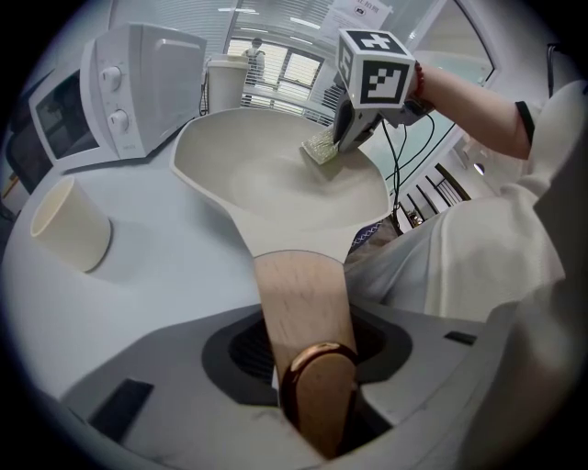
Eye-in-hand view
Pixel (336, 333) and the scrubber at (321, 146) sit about 11 inches from each other.
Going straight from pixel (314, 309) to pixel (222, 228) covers 6 inches.
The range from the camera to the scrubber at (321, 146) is 9 inches.
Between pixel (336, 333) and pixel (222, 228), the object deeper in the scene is pixel (222, 228).
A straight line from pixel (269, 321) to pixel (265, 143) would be 12 inches long.
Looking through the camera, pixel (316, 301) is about 3 inches away.
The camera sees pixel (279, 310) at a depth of 3 inches.
